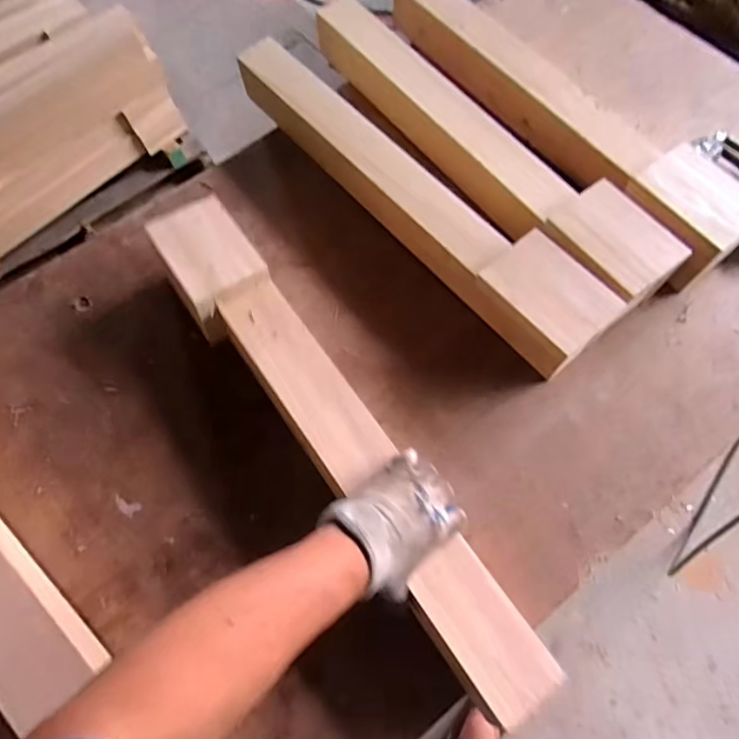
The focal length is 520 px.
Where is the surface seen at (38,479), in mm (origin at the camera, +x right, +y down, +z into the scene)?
(-446, 148, 701)

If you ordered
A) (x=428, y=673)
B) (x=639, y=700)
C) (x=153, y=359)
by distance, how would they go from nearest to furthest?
(x=428, y=673) → (x=153, y=359) → (x=639, y=700)

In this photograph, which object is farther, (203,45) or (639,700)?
(203,45)

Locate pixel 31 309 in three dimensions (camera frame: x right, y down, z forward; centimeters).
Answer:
(-51.9, -9.1, 79.8)

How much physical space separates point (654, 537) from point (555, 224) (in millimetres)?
1095

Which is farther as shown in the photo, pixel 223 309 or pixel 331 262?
pixel 331 262

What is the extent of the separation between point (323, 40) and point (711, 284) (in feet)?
2.679

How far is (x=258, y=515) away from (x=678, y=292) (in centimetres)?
68.2

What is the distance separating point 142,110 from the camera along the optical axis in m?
1.683

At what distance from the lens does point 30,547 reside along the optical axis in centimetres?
66.0

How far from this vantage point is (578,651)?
52.49 inches

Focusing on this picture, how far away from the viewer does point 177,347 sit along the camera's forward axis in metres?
0.761

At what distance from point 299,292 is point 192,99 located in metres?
1.884

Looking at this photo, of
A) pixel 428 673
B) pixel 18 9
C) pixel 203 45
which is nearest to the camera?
pixel 428 673

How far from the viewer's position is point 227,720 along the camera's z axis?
313 millimetres

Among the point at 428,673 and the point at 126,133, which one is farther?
the point at 126,133

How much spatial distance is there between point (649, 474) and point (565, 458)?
10.6cm

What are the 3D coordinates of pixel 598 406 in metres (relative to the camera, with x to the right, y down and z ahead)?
(0.310, 0.050, 0.704)

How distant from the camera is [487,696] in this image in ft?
1.646

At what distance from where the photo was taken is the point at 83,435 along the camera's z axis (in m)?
0.720

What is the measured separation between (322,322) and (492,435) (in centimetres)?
29.7

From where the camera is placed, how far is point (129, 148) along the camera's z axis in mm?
1732

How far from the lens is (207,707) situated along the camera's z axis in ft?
0.985
